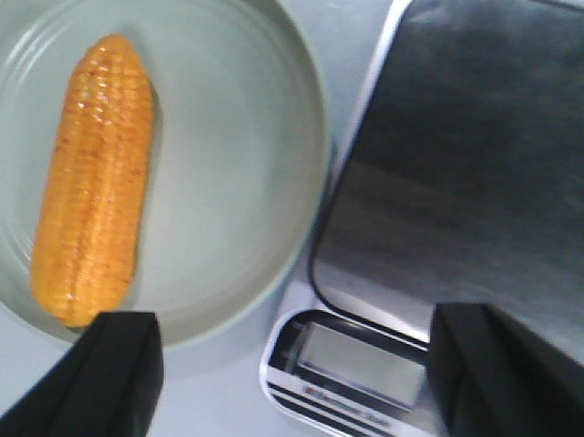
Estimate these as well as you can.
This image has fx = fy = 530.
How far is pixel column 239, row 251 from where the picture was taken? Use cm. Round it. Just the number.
26
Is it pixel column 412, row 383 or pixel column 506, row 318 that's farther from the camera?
pixel column 412, row 383
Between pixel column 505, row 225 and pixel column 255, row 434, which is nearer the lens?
pixel column 505, row 225
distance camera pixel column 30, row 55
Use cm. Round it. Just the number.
27
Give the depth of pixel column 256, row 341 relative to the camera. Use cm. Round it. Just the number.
27
